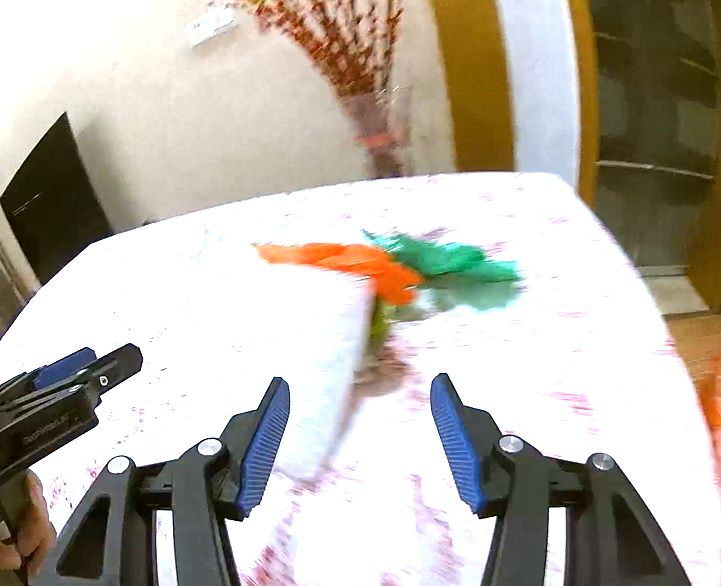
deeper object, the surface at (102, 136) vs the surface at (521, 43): The surface at (102, 136)
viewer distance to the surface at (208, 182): 97.0 centimetres
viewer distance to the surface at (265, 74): 72.7 centimetres
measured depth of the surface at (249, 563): 11.8 centimetres
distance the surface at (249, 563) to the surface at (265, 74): 98.1 centimetres
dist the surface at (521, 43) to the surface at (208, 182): 102.0 centimetres
